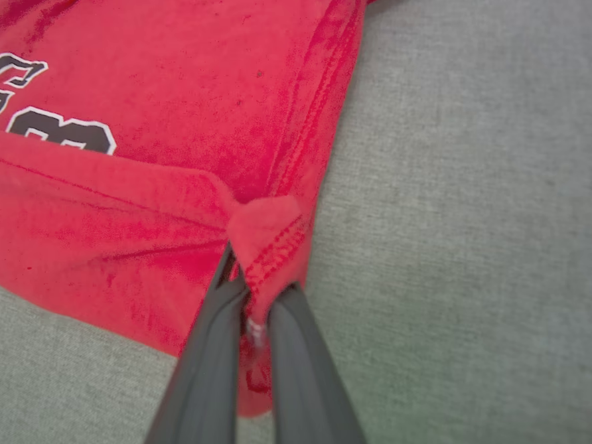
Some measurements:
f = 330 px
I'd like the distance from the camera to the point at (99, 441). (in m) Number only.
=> 0.128
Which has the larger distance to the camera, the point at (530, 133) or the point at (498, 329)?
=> point at (530, 133)
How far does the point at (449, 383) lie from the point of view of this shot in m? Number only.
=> 0.125
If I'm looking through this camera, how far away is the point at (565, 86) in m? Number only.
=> 0.158
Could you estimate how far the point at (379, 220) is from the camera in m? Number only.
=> 0.141
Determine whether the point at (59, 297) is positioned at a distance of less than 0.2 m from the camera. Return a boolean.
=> true
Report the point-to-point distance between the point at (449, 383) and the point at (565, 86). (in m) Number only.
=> 0.141
